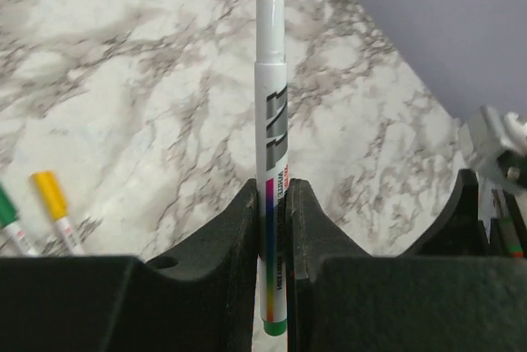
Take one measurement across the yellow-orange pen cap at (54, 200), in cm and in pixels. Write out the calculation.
Physical size ≈ 3.9 cm
Endpoints: (41, 172), (63, 217)
Size in the image = √((63 − 41)² + (217 − 172)²) = 50 px
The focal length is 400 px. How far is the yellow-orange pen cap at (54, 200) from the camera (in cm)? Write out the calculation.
Distance from the camera = focal length × physical size ÷ size in the image = 400 × 3.9 ÷ 50 = 31.2 cm
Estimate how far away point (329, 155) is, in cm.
50.8
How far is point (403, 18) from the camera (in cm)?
71.3
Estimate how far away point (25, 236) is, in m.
0.290
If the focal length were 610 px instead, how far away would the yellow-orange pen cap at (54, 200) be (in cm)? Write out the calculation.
Distance from the camera = focal length × physical size ÷ size in the image = 610 × 3.9 ÷ 50 = 47.6 cm
